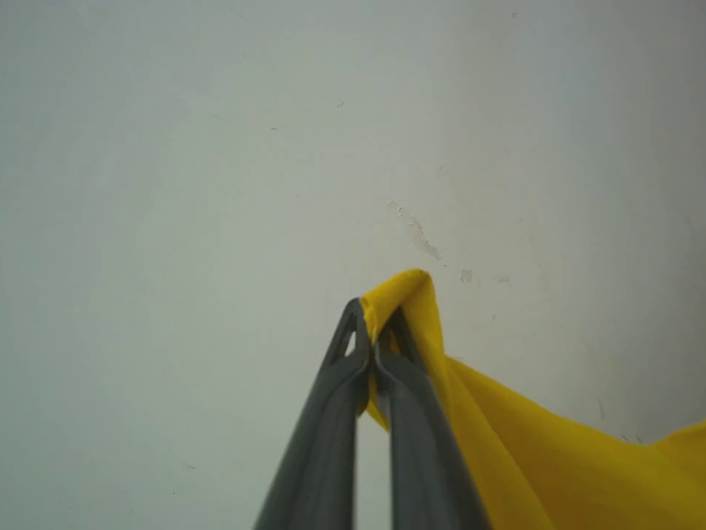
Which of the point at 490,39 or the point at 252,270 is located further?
the point at 490,39

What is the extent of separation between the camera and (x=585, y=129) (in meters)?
0.46

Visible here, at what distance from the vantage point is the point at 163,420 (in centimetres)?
36.8

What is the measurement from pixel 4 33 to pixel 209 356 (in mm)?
398

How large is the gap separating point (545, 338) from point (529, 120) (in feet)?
0.93

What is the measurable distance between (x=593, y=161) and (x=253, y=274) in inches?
18.14

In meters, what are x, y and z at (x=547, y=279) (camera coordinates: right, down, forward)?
(0.249, 0.019, 0.450)

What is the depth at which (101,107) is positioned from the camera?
0.38m

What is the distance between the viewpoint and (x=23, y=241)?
0.36 m

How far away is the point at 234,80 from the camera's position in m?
0.38

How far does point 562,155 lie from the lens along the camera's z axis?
0.46m

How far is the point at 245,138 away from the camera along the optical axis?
37.3 cm

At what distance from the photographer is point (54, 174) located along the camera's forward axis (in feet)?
1.21

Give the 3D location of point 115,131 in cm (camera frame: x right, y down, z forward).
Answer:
(-23.7, -13.4, 37.3)

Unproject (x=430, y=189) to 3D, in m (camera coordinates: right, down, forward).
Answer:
(0.091, -0.090, 0.426)

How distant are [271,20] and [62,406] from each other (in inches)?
17.08

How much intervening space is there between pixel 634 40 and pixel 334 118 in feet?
1.52

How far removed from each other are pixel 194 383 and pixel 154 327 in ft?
0.22

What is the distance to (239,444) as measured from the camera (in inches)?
14.86

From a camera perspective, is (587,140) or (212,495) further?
(587,140)

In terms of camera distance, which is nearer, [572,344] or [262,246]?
[262,246]
